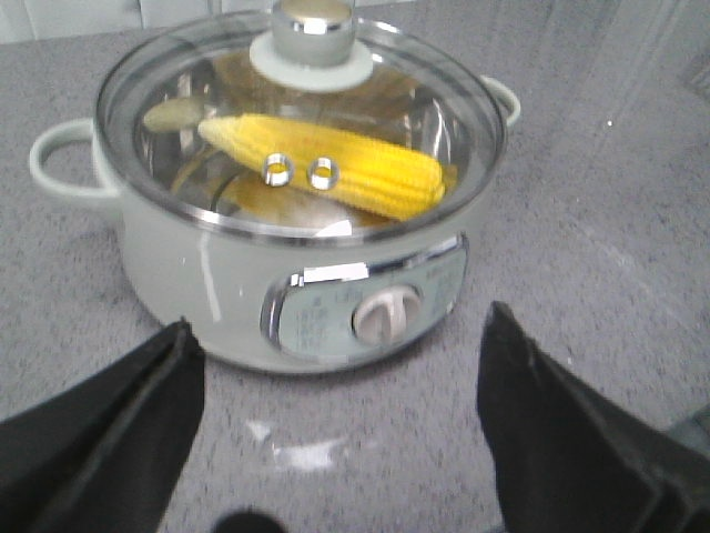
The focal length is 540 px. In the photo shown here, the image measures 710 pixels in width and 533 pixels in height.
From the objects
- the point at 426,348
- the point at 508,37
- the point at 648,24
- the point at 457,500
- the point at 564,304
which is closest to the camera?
the point at 457,500

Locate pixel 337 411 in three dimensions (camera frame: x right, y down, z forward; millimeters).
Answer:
(-11, 104, 335)

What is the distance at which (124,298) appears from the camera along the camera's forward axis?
379mm

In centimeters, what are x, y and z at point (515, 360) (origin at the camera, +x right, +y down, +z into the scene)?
(3.0, 2.2, 10.2)

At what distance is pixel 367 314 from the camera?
27.6 centimetres

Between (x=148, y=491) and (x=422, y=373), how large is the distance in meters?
0.286

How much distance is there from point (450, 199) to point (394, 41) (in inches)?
6.63

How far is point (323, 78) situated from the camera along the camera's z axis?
11.47 inches

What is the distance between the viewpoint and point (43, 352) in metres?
0.345

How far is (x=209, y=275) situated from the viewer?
271mm

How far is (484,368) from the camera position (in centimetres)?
11.4

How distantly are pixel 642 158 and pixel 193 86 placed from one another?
0.445 metres

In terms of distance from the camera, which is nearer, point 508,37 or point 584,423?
point 584,423

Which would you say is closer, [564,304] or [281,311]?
[281,311]

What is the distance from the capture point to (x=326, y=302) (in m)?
0.268

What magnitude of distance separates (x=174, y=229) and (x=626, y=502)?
9.02 inches

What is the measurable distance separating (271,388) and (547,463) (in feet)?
0.896

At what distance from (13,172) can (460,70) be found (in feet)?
1.220

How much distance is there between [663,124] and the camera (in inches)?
24.10

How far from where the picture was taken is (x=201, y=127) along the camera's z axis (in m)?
0.379

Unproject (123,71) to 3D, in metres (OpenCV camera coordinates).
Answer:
(-0.139, -0.102, 0.329)

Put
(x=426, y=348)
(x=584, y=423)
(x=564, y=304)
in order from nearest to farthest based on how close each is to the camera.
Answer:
(x=584, y=423) < (x=426, y=348) < (x=564, y=304)

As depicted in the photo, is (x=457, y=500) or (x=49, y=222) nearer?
(x=457, y=500)
